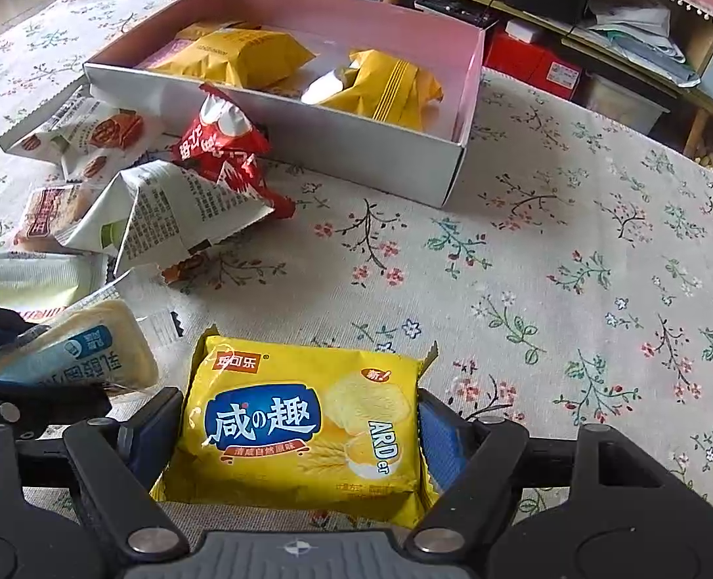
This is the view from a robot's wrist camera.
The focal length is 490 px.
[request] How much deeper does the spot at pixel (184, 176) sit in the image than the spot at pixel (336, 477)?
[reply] I'd say 85 mm.
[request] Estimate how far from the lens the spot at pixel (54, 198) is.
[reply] Estimated at 221 mm.
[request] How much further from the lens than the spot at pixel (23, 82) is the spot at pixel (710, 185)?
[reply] By about 65 mm.
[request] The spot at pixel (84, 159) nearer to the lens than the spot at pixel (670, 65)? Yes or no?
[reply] yes
